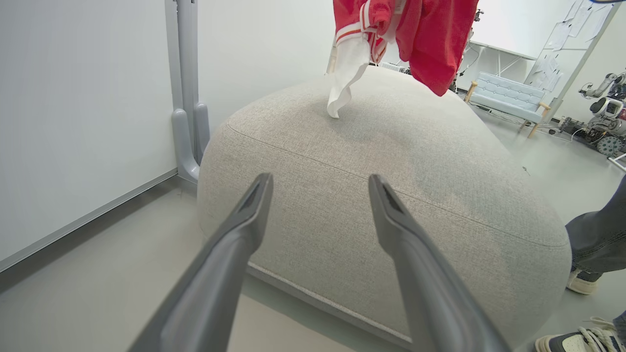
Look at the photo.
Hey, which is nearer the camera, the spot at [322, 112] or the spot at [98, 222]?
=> the spot at [322, 112]
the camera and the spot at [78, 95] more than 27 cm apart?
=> yep
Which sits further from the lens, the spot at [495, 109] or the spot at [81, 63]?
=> the spot at [495, 109]
